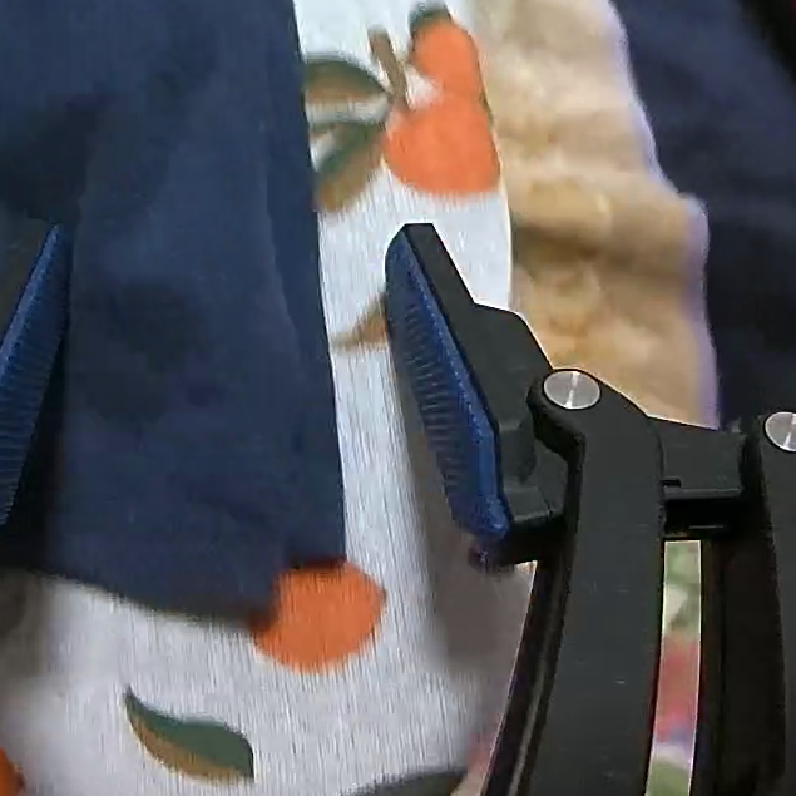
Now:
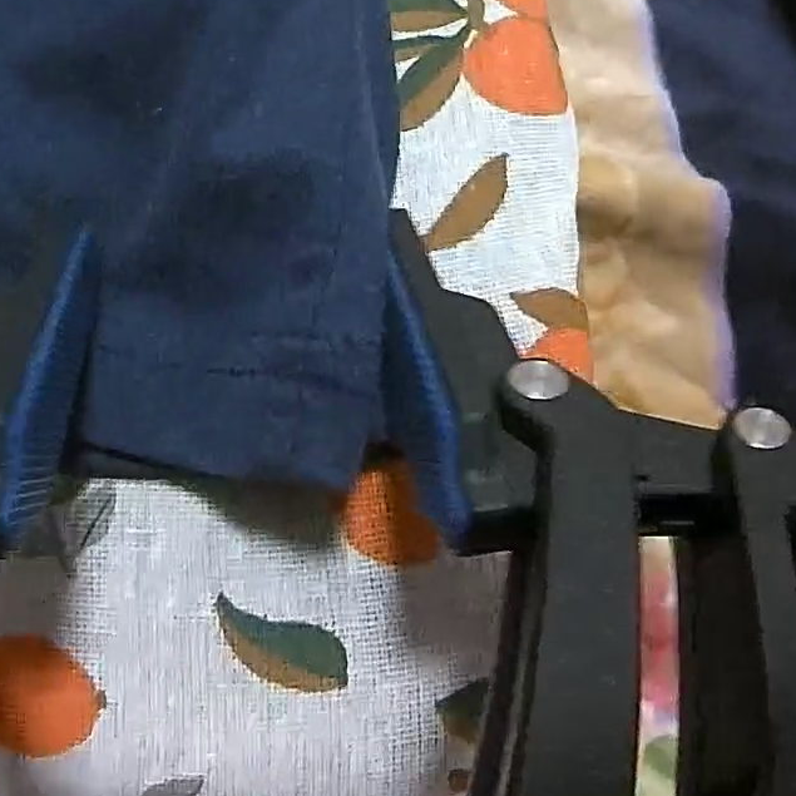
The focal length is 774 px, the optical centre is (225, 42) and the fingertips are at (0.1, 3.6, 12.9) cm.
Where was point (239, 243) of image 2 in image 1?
[142, 360]
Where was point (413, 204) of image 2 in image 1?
[335, 298]
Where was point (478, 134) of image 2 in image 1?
[400, 219]
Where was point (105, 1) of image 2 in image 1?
[13, 97]
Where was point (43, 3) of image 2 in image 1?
out of view
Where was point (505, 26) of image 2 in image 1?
[429, 103]
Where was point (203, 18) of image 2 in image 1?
[104, 117]
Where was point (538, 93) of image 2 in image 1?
[465, 170]
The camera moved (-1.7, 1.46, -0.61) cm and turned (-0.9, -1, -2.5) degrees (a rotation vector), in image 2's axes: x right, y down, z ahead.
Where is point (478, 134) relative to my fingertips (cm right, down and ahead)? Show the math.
In image 1: (400, 219)
Lens distortion: small
With the camera's turn undone = (400, 219) rotated by (0.9, 1, 2.5) degrees = (406, 215)
Disparity in y = 215 − 134 = 81 px
Pixels from centre = 215 − 42 = 173 px
Depth = (focal length × move down − pixels from centre × move ahead) ÷ disparity = (774 × 1.46 − 173 × (-0.61)) ÷ 81 = (1130.04 − (-105.53)) ÷ 81 = 1235.57 ÷ 81 = 15.3 cm
Right of the camera ≈ 5.2 cm
Down from the camera ≈ 1.9 cm
From the fingertips = (right, down, depth) − fingertips = (5.2, 1.9, 15.3) − (0.1, 3.6, 12.9) = (5.1, -1.7, 2.4) cm
Is that point where the fingertips would close? no
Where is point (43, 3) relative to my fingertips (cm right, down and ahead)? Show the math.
In image 1: out of view, so can't triangulate
Depth by eye ≈ 14.1 cm
Right of the camera = (x − centre x) × depth ÷ focal length = (43 − 225) × 14.1 ÷ 774 = -3.3 cm
Down from the camera = (y − centre y) × depth ÷ focal length = (3 − 42) × 14.1 ÷ 774 = -0.7 cm
From the fingertips = (right, down, depth) − fingertips = (-3.3, -0.7, 14.1) − (0.1, 3.6, 12.9) = (-3.4, -4.3, 1.2) cm
Is that point where the fingertips would close? no
